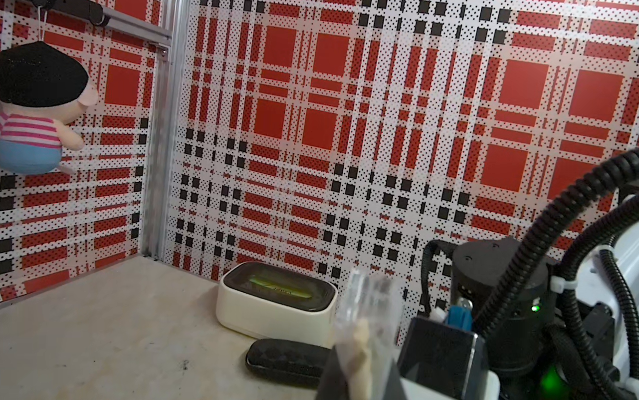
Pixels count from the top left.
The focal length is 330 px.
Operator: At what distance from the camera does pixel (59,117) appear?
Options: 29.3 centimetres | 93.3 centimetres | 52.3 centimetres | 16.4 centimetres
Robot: 52.3 centimetres
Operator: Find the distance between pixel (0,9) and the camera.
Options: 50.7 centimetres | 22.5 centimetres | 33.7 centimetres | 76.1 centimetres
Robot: 50.7 centimetres
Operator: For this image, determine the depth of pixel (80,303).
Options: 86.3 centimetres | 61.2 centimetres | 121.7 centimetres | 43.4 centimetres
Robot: 61.2 centimetres
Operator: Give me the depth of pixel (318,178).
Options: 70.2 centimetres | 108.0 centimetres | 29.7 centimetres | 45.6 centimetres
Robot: 70.2 centimetres
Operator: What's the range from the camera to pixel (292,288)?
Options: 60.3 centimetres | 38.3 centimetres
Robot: 60.3 centimetres
